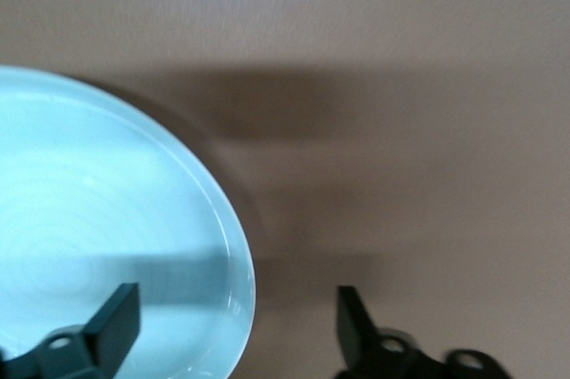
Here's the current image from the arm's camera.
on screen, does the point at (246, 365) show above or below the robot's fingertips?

below

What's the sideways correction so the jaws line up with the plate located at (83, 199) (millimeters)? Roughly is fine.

left 69 millimetres

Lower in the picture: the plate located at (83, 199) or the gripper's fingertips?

the gripper's fingertips

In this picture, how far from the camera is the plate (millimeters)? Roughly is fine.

162 millimetres

